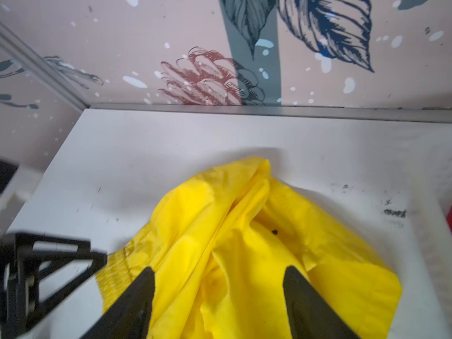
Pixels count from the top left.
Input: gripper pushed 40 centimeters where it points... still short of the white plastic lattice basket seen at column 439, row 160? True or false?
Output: False
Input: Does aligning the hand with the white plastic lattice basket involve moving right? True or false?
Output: True
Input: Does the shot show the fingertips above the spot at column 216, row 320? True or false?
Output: True.
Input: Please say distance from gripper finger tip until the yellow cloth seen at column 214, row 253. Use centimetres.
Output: Approximately 14.8 centimeters.
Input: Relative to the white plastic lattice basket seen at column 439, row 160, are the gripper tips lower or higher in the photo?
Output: Lower.
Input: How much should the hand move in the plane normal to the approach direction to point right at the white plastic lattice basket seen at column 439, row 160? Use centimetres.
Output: Right: 30.3 centimeters, down: 2.3 centimeters.
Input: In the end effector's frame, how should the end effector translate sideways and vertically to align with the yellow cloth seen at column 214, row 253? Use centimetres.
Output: Left: 0.5 centimeters, down: 10.7 centimeters.
